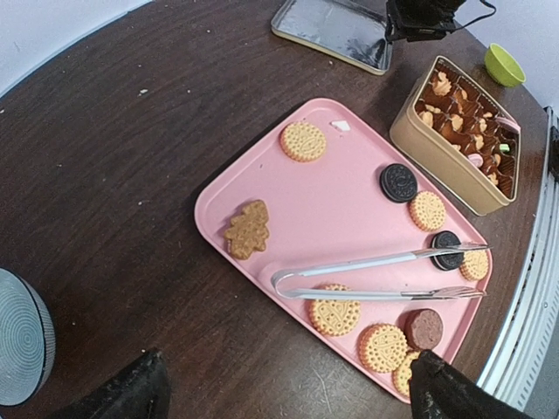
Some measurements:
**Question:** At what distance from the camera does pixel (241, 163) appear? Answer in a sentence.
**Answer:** That's 0.278 metres.

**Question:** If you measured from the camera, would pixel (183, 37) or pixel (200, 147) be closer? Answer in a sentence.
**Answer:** It's pixel (200, 147).

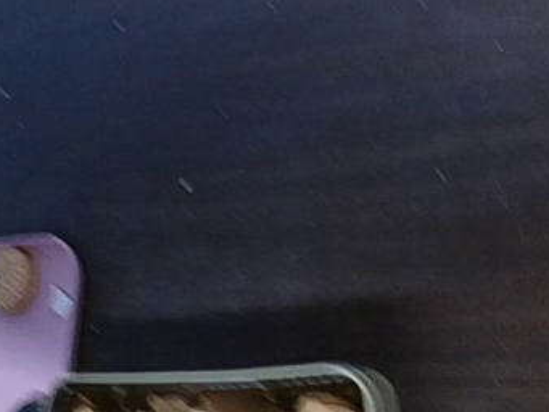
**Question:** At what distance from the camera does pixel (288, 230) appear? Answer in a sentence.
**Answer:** That's 0.303 metres.

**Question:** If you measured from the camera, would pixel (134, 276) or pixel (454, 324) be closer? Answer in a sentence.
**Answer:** It's pixel (454, 324).

